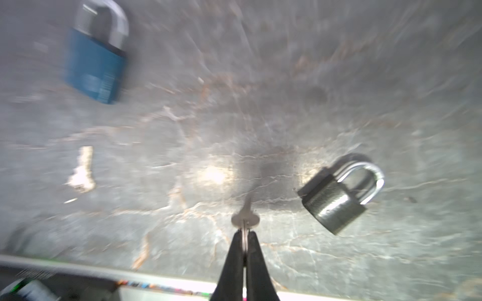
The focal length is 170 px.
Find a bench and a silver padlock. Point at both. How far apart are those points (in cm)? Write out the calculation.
Bench: pixel (287, 78), depth ≈ 11.3 cm
Silver padlock: pixel (336, 198), depth ≈ 11.3 cm
Gap across the image ≈ 8.2 cm
Depth gap = 11.3 − 11.3 = 0.0 cm
Distance = √(gap across the image² + depth gap²) = √(8.2² + 0.0²) = 8.2 cm
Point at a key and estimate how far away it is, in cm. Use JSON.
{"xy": [245, 215], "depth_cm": 13.9}
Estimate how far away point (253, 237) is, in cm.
8.5
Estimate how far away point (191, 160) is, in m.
0.135
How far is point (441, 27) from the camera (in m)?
0.096
